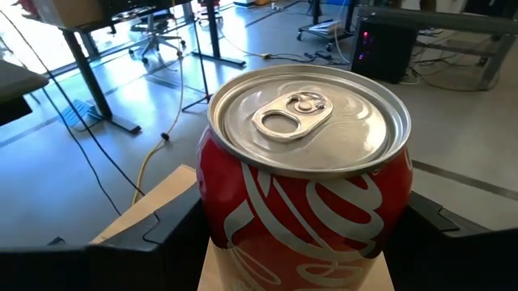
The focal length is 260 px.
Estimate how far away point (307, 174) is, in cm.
5.8
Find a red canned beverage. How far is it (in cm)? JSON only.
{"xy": [304, 169], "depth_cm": 5.8}
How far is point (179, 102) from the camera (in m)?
2.40
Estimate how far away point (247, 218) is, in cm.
6.5
